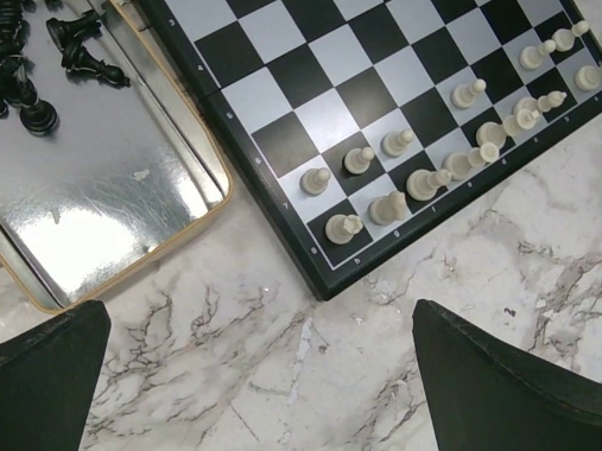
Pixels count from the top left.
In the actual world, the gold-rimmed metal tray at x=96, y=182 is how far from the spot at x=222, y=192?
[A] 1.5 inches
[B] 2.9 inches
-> B
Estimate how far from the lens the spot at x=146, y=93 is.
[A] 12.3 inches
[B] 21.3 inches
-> A
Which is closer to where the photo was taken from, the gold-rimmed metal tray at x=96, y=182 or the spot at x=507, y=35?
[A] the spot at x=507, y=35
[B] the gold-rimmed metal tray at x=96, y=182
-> B
